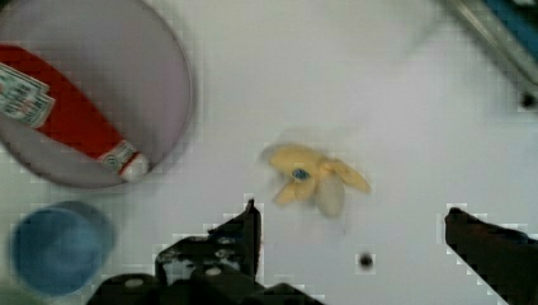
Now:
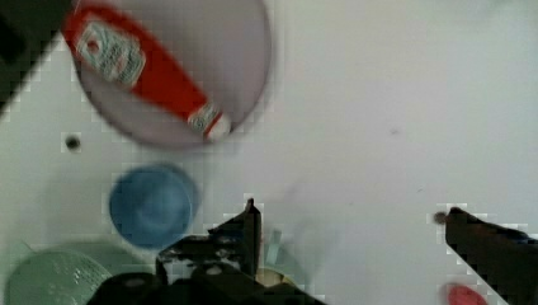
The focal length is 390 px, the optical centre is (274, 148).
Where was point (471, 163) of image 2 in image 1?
out of view
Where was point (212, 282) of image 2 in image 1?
on the gripper
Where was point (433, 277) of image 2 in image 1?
hidden
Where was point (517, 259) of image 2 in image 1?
on the gripper
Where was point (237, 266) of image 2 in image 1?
on the gripper
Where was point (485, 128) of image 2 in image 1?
out of view
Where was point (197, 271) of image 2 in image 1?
on the gripper
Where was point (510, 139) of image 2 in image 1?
out of view
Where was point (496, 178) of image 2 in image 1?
out of view
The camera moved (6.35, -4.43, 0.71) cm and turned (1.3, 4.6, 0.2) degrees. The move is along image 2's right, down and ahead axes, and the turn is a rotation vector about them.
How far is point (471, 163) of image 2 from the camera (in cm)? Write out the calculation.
Match in image 1: out of view, so can't triangulate
Depth by eye: about 51.4 cm
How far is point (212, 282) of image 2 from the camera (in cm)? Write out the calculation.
Match in image 1: it moves with the camera, so can't triangulate
Depth by eye: about 9.5 cm
